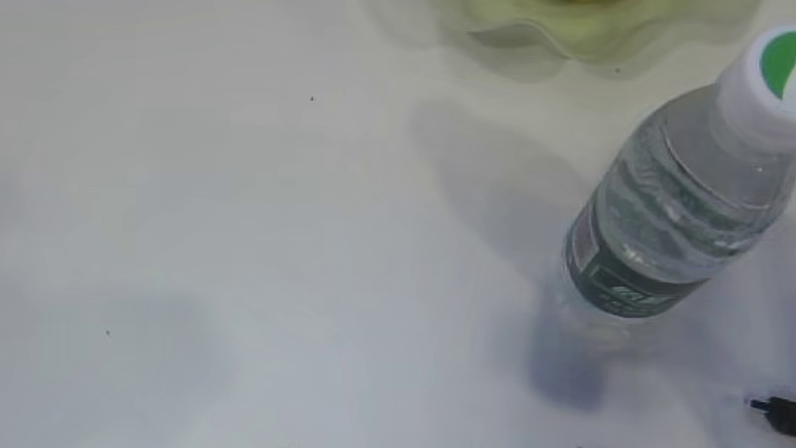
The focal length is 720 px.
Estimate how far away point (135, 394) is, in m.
0.33
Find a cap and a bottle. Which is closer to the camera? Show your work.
Cap: at (789, 89), depth ≈ 19.1 cm
Bottle: at (703, 178), depth ≈ 22.8 cm
Depths: 19.1 < 22.8
Closer: cap
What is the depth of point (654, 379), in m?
0.35
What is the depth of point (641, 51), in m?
0.40
